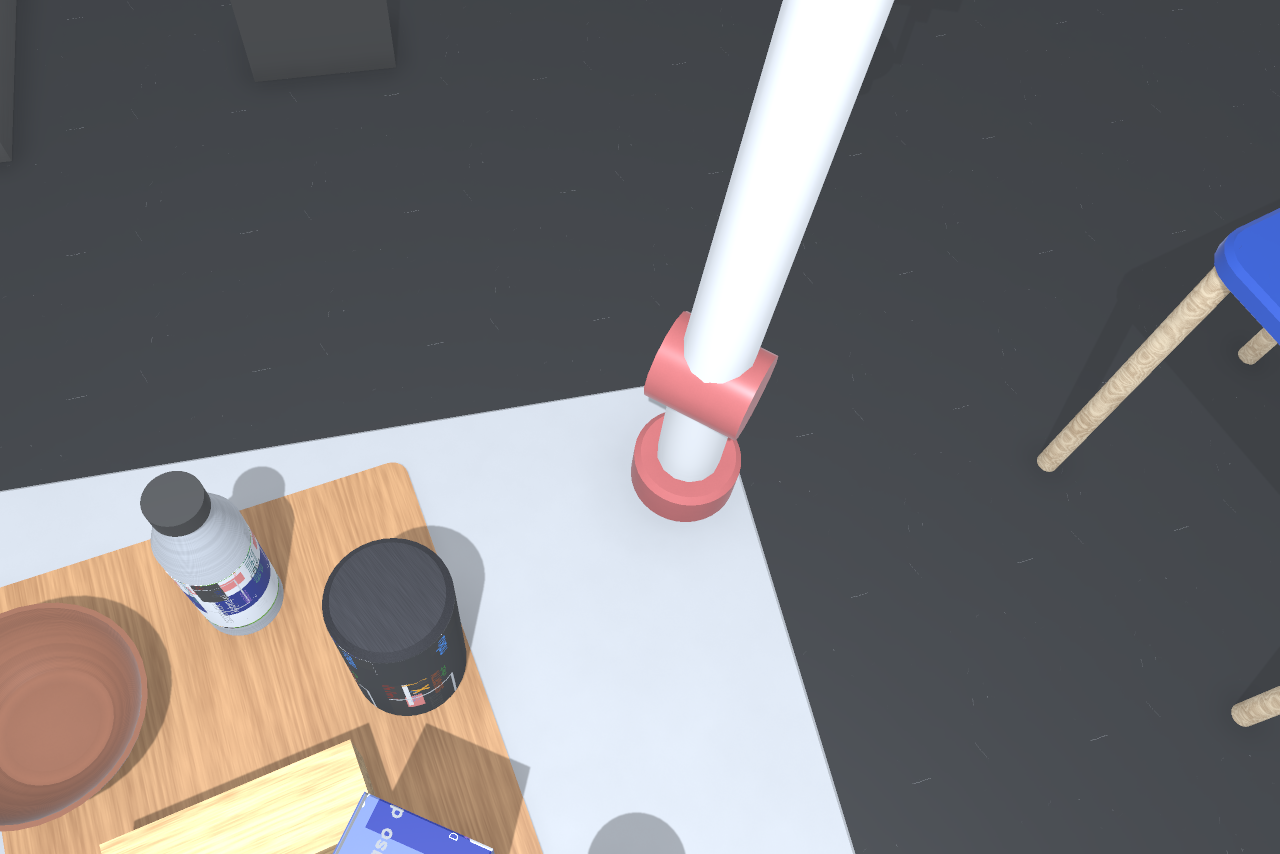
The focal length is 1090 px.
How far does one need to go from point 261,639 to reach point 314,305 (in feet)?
2.931

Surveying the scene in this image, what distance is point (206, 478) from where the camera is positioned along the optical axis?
2.298ft

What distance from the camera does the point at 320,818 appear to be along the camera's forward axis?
56.4 centimetres

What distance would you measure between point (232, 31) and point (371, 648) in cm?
145.2

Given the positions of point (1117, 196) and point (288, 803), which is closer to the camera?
point (288, 803)

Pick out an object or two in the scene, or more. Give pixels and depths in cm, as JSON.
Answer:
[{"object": "bowl", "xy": [63, 709], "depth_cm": 62.1}, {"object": "can", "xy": [397, 625], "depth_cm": 54.1}]

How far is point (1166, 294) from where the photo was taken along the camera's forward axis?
5.273 feet

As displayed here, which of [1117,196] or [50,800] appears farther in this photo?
[1117,196]

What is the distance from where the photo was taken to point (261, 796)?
0.567m

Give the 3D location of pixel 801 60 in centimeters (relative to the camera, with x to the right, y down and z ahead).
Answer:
(6.3, -14.3, 42.3)

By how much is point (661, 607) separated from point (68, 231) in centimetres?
119.6

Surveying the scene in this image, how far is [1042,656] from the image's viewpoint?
132.8 cm

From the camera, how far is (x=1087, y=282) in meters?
1.605

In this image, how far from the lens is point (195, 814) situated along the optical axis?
56.0 cm

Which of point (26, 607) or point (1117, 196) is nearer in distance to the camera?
point (26, 607)

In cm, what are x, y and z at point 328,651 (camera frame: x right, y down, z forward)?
(-18.7, 13.5, 65.3)

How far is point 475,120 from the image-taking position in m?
1.648

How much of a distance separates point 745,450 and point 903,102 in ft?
2.289
